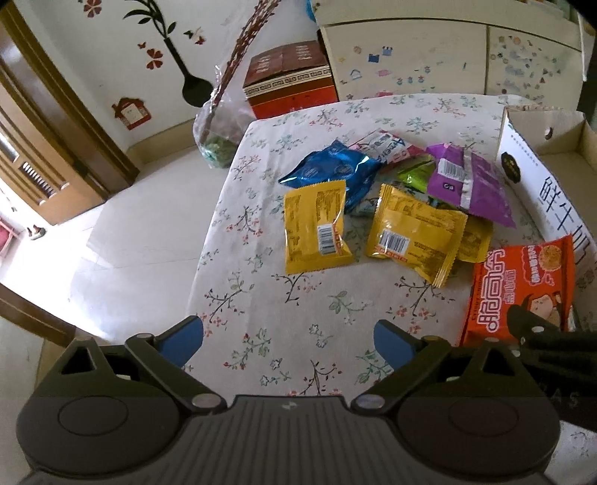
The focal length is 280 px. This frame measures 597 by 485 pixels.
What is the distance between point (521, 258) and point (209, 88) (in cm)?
102.8

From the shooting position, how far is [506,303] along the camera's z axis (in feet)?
0.52

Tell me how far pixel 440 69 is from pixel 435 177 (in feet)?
0.90

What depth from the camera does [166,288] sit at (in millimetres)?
708

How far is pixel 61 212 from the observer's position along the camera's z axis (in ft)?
3.86

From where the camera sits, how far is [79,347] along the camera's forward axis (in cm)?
7.2

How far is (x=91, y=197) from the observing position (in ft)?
3.58

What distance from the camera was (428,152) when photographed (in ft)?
0.92

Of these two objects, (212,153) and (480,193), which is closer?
(480,193)

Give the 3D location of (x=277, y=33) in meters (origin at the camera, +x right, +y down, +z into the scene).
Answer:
(-0.035, -0.671, 0.634)

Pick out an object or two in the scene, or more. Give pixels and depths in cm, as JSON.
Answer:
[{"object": "floor", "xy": [122, 238], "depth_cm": 90.5}]

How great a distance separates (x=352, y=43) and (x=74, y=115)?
3.529 feet

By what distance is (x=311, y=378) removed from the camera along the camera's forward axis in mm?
218

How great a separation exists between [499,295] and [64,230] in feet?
5.91

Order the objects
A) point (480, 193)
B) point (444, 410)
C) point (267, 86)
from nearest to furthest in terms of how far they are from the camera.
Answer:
point (444, 410) → point (480, 193) → point (267, 86)

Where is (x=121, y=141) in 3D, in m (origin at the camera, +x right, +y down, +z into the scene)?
(-0.756, -0.516, 1.007)

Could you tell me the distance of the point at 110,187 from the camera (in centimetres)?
109.3

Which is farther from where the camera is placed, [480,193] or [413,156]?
[413,156]
